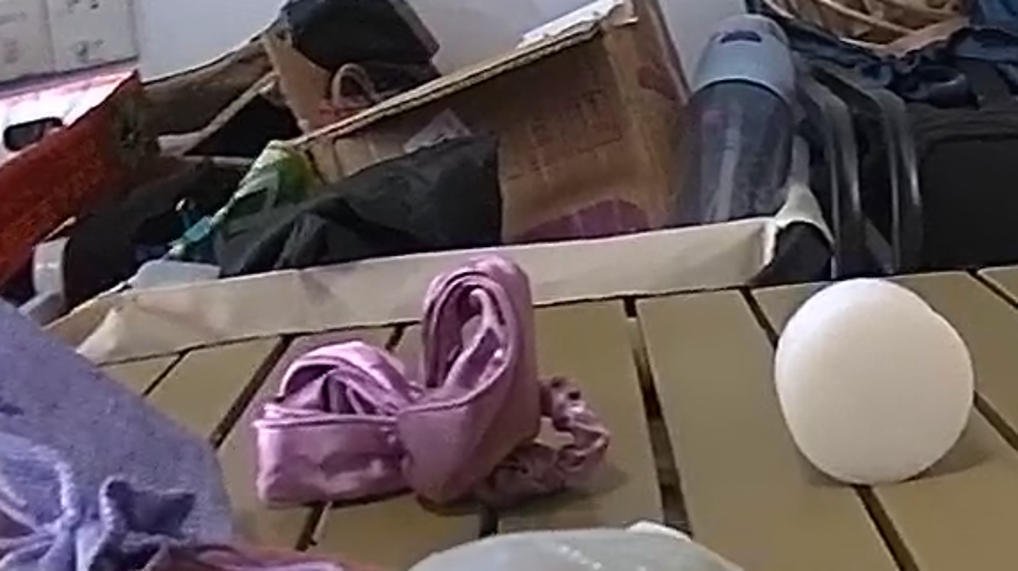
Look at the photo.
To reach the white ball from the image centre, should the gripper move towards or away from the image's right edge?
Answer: towards
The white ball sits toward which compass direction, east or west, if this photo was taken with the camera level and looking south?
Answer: west
